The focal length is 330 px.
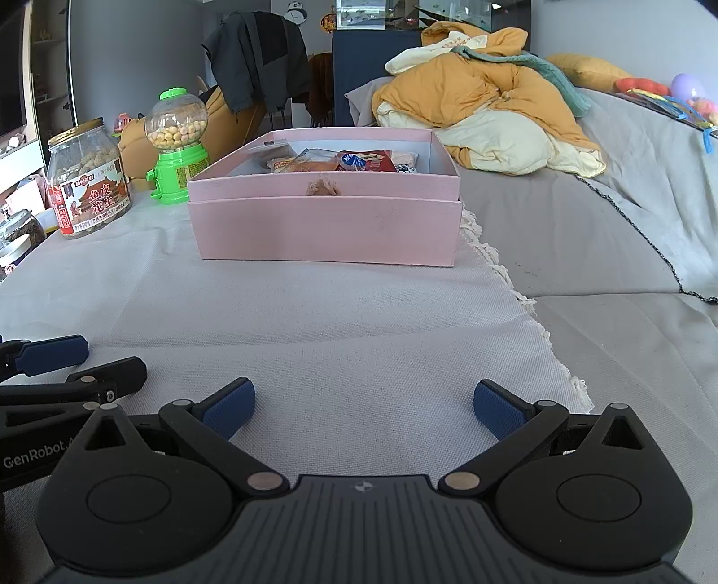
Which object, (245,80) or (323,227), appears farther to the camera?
(245,80)

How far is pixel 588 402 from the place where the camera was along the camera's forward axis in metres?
0.142

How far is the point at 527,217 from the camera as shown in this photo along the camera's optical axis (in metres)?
0.505

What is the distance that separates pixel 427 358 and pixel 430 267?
0.286 feet

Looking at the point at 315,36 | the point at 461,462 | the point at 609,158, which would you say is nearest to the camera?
the point at 461,462

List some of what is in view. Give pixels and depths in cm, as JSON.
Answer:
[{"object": "grey sofa", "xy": [605, 233], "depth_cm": 47.3}]

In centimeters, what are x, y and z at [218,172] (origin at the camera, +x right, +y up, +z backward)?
(-12.5, 11.3, -25.4)

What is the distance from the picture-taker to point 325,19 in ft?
11.167

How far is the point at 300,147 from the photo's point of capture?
35.9cm

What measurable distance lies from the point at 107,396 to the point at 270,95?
55.42 inches

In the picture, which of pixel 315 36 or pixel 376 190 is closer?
pixel 376 190

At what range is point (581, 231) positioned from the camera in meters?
0.475

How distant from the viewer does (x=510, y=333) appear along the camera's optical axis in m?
0.182

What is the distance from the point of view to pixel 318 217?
0.218m

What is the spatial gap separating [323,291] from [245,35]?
1.369 meters

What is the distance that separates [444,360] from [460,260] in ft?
0.341

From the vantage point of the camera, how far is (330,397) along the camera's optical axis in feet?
0.493

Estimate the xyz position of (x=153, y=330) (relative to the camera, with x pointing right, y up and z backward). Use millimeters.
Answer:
(-133, -17, -182)
